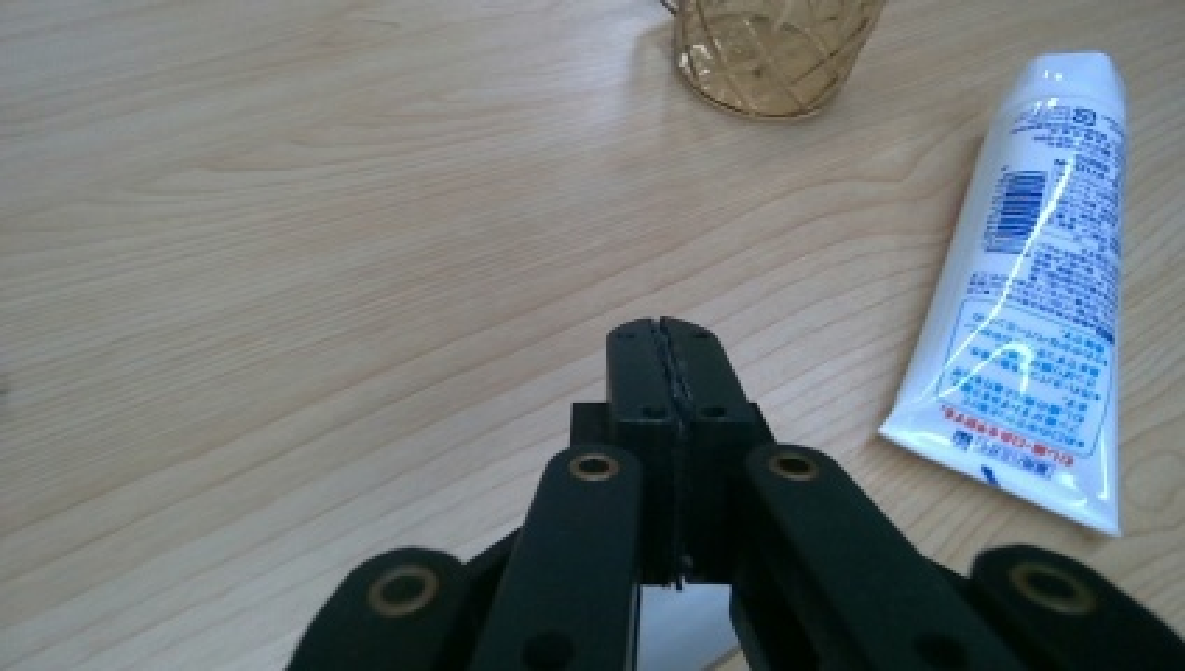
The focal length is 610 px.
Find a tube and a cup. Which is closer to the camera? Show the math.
Tube: at (1029, 264), depth: about 17.2 cm
Cup: at (767, 54), depth: about 21.0 cm
Comparison: 17.2 < 21.0
Closer to the camera: tube
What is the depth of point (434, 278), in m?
0.19
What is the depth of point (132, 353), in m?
0.17
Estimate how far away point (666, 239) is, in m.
0.20
